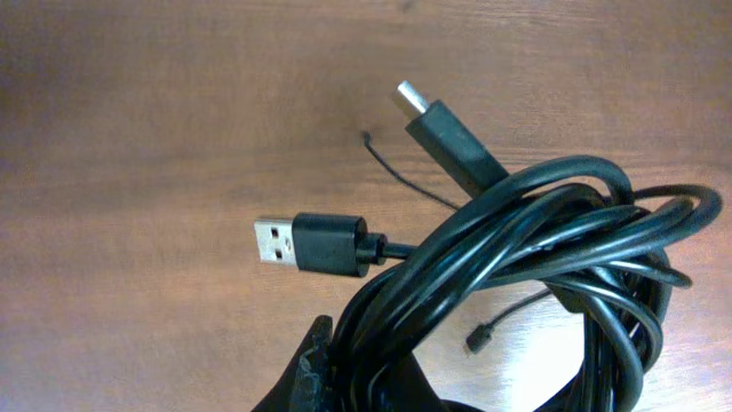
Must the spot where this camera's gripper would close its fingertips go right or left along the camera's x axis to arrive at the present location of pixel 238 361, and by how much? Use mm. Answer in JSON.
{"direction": "left", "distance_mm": 99}

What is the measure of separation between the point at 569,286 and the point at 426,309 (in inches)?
1.37

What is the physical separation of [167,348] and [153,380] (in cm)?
2.4

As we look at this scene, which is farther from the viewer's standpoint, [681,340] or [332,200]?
[681,340]

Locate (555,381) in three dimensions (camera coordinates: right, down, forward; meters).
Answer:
(0.173, 0.161, 0.338)

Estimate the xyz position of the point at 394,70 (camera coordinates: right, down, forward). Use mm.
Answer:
(26, -129, 352)

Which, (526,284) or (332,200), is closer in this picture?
(332,200)

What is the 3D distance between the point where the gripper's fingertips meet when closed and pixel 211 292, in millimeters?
234

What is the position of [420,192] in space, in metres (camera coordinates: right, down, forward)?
(0.049, -0.012, 0.339)

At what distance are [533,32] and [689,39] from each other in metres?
0.208

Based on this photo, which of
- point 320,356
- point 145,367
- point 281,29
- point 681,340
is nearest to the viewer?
point 320,356

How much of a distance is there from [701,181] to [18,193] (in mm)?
643

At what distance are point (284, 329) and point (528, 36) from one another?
1.238ft

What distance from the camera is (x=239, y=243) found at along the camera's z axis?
0.989ft

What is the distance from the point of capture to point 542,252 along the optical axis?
0.082 m

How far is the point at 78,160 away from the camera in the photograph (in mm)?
287

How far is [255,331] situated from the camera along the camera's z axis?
0.965ft

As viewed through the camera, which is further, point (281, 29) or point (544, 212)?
point (281, 29)

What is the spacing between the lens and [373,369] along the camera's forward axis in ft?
0.261

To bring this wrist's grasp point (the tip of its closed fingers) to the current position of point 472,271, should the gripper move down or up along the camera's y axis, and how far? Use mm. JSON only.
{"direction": "up", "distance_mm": 20}

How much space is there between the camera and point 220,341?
11.34 inches

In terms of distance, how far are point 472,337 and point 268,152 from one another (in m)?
0.241

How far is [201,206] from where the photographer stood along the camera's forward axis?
30.0 cm

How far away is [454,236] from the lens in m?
0.082

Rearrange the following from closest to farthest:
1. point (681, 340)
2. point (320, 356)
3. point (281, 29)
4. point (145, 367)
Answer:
point (320, 356) → point (145, 367) → point (281, 29) → point (681, 340)

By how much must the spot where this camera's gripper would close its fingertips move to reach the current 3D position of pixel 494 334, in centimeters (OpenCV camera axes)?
(11.6, 8.2, 23.8)

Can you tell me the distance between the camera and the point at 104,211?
0.285m
